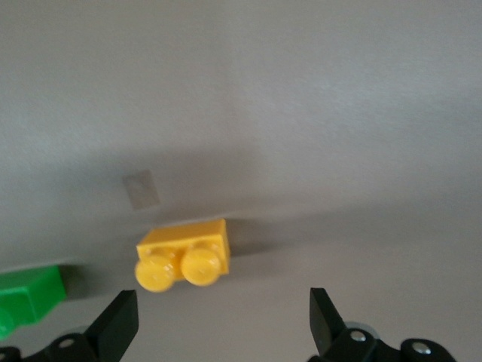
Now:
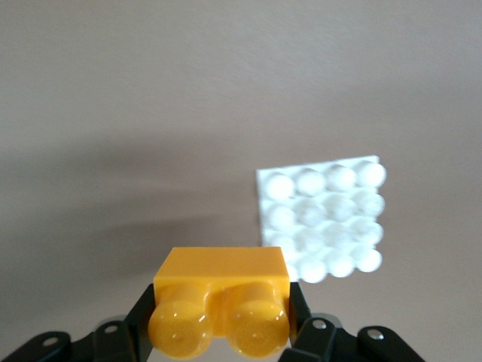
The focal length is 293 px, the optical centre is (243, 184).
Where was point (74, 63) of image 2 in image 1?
[431, 171]
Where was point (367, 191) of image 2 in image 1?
out of view
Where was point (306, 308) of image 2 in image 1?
on the gripper
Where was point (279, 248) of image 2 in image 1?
moved
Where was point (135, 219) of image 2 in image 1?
[452, 321]
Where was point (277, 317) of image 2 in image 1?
moved
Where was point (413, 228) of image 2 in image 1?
out of view
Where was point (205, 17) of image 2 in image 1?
out of view
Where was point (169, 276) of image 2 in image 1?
moved
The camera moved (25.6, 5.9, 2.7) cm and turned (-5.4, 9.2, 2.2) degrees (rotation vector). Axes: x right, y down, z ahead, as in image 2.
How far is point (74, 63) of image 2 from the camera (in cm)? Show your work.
Match in image 1: (431, 171)
Lens distortion: small
Without the rotation = (431, 171) rotated by (5.4, -9.2, -2.2) degrees = (371, 139)
Shift in x = 371 - 74 = 297 px
Pixels from centre = 371 - 243 = 128 px
Depth = (focal length * move right - pixels from centre * move ahead) / shift = (293 * 25.6 - 128 * 2.7) / 297 = (7500.8 - 345.6) / 297 = 7155.2 / 297 = 24.1 cm
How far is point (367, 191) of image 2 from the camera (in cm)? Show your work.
Match in image 1: out of view, so can't triangulate
Depth: about 29.9 cm
